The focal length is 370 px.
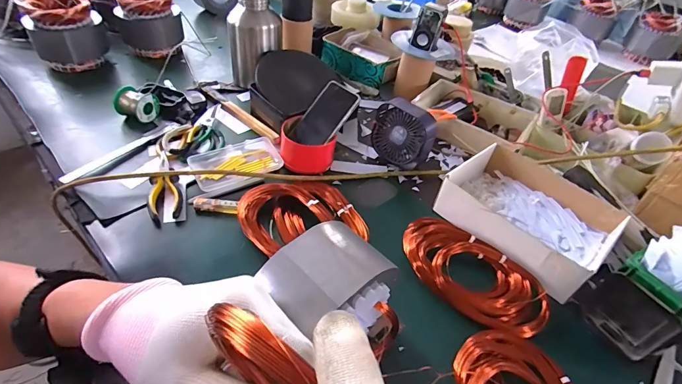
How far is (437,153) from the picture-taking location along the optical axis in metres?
0.796

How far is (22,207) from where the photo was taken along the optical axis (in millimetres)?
1539

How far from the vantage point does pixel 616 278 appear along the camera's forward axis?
483mm

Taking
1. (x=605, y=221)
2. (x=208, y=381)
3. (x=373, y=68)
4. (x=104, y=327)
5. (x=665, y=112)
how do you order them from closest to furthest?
1. (x=208, y=381)
2. (x=104, y=327)
3. (x=605, y=221)
4. (x=665, y=112)
5. (x=373, y=68)

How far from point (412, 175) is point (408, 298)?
0.246 meters

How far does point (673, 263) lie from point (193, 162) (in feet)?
2.289

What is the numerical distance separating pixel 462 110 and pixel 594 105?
0.268m

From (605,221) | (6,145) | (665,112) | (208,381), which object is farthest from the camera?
(6,145)

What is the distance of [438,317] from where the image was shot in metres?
0.561

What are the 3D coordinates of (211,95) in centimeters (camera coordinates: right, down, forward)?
(-29.2, -21.6, 82.2)

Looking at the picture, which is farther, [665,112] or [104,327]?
[665,112]

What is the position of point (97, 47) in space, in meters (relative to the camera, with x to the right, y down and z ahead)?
(-0.715, -0.424, 1.062)

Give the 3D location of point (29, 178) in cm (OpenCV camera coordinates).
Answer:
(-136.5, -5.8, 159.6)

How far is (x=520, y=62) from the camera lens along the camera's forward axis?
972 mm

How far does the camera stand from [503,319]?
20.00 inches

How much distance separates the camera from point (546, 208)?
2.091ft

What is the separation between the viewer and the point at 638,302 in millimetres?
462

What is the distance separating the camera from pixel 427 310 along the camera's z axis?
57.4 cm

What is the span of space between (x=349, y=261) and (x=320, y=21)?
42.17 inches

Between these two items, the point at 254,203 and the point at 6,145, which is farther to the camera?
the point at 6,145

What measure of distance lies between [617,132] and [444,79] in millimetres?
382

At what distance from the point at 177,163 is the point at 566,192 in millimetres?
699

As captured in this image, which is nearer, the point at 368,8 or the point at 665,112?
the point at 665,112
